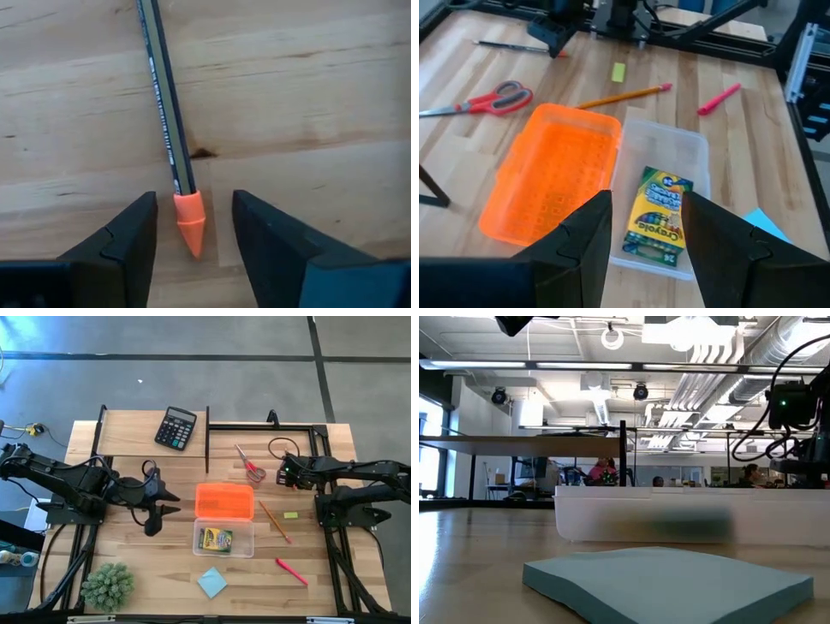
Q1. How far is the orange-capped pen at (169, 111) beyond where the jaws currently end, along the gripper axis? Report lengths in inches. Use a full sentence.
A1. The gripper's remaining advance to be level with the orange-capped pen at (169, 111) is 0.4 inches.

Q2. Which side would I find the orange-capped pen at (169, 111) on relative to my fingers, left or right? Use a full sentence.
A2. For alignment with the orange-capped pen at (169, 111), the direction of travel is left.

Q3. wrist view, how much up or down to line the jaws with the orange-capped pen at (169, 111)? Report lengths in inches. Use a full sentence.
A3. In the gripper's frame, the orange-capped pen at (169, 111) sits relative to its pointing line, up or down, at 1.3 inches up.

